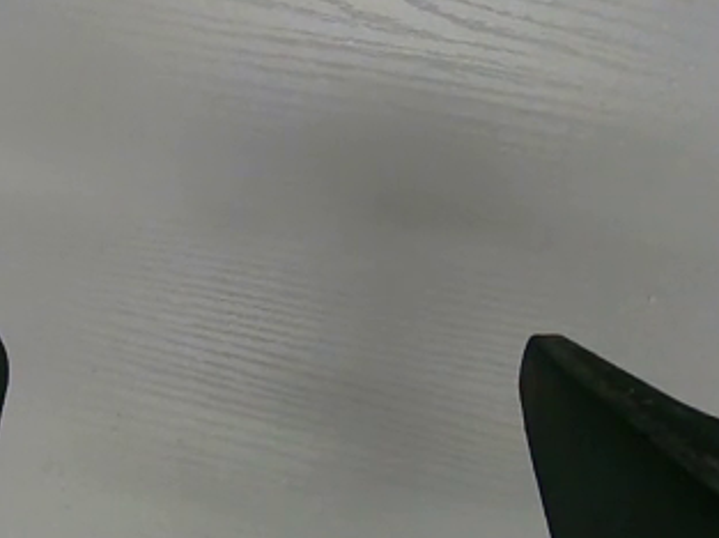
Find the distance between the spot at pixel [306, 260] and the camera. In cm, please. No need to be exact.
The depth is 26 centimetres.
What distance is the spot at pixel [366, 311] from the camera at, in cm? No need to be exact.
26 centimetres, roughly.
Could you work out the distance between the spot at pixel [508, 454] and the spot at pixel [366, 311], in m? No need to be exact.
About 0.06 metres, straight-line.
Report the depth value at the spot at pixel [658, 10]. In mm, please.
It's roughly 244 millimetres from the lens.
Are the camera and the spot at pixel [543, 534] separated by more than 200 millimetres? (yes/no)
Yes
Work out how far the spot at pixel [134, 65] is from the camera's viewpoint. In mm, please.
It's 250 millimetres away.
